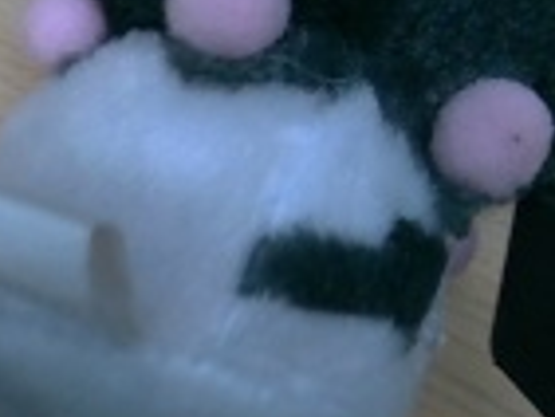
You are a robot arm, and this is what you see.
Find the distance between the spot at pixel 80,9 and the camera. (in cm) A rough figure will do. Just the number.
7

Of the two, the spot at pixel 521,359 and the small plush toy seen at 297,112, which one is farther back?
spot at pixel 521,359

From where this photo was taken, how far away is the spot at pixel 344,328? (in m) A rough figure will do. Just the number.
0.07

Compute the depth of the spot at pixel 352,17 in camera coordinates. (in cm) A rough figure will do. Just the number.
7

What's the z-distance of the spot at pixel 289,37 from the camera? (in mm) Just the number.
65

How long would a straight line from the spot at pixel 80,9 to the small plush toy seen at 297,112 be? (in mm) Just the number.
20

